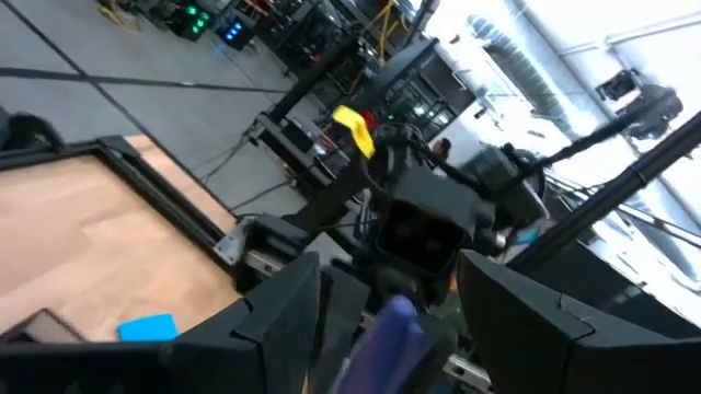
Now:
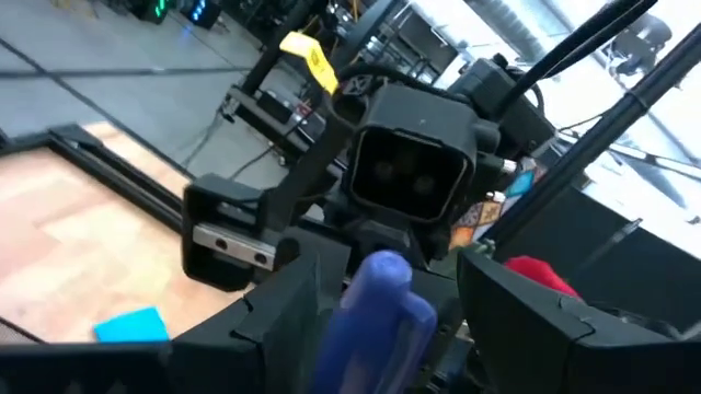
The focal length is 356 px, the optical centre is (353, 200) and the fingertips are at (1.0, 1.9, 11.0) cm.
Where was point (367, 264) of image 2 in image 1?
[385, 306]
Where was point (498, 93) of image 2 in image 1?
[501, 180]
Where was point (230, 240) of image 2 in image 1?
[274, 266]
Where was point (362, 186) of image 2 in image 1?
[387, 240]
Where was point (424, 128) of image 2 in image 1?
[438, 205]
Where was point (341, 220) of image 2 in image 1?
[365, 263]
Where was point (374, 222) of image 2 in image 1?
[390, 268]
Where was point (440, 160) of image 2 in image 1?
[447, 230]
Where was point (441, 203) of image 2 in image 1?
[444, 262]
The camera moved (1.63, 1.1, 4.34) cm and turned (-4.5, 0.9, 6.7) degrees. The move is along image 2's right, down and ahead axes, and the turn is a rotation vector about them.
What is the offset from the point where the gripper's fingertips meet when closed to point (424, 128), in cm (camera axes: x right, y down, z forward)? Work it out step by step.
In image 1: (438, 205)
Lens distortion: small
Without the rotation = (438, 205) rotated by (4.5, -0.9, -6.7) degrees = (431, 167)
Parallax in y = 167 - 128 = 39 px
Pixels from centre = 167 - 200 = -33 px
Depth = (focal length * move down - pixels from centre * move ahead) / parallax = (356 * 1.1 - (-33) * 4.34) / 39 = (391.6 - (-143.22)) / 39 = 534.82 / 39 = 13.7 cm
Right of the camera = (x - centre x) * depth / focal length = (424 - 353) * 13.7 / 356 = 2.7 cm
Down from the camera = (y - centre y) * depth / focal length = (128 - 200) * 13.7 / 356 = -2.8 cm
From the fingertips = (right, down, depth) - fingertips = (2.7, -2.8, 13.7) - (1.0, 1.9, 11.0) = (1.7, -4.7, 2.7) cm
Would the fingertips close on that exact spot? no
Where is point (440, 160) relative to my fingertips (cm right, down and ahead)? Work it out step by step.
In image 1: (447, 230)
Lens distortion: small
Without the rotation = (447, 230) rotated by (4.5, -0.9, -6.7) degrees = (442, 191)
Parallax in y = 191 - 160 = 31 px
Pixels from centre = 191 - 200 = -9 px
Depth = (focal length * move down - pixels from centre * move ahead) / parallax = (356 * 1.1 - (-9) * 4.34) / 31 = (391.6 - (-39.06)) / 31 = 430.66 / 31 = 13.9 cm
Right of the camera = (x - centre x) * depth / focal length = (440 - 353) * 13.9 / 356 = 3.4 cm
Down from the camera = (y - centre y) * depth / focal length = (160 - 200) * 13.9 / 356 = -1.6 cm
From the fingertips = (right, down, depth) - fingertips = (3.4, -1.6, 13.9) - (1.0, 1.9, 11.0) = (2.4, -3.5, 2.9) cm
Would the fingertips close on that exact spot? no
